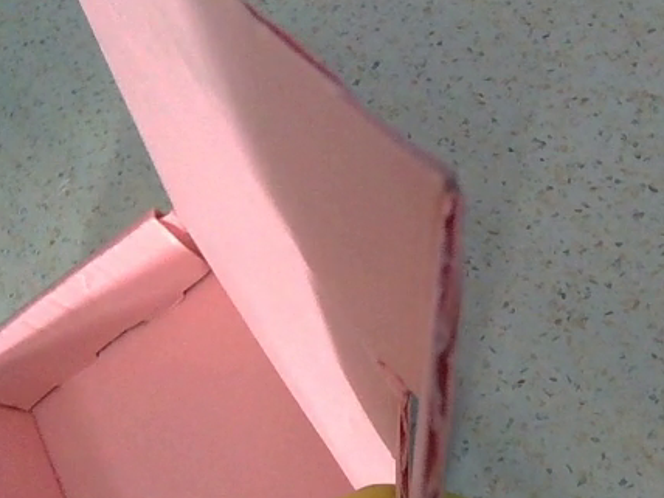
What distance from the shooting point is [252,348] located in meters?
0.239

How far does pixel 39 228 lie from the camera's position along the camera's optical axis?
12.25 inches

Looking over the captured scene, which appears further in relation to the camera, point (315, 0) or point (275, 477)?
point (315, 0)

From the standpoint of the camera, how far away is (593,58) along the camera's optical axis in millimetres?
241

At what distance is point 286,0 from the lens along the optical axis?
31.8cm

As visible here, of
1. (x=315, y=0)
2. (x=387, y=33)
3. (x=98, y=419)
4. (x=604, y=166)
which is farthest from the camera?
(x=315, y=0)

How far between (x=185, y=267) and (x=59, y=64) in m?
0.181

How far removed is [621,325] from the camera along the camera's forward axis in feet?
0.635

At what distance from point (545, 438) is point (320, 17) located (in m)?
0.221

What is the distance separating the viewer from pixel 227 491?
0.716ft

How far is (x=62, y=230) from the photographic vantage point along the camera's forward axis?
0.306m

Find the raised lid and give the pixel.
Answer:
(255, 211)

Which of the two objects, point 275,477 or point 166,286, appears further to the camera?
point 166,286

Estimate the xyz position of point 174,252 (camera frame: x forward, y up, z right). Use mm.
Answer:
(244, -2, -61)

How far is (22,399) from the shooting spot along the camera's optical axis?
10.19 inches

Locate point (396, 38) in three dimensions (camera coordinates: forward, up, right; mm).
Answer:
(282, 96, 30)

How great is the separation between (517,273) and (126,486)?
16.8cm

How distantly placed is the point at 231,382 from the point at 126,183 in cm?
12.2
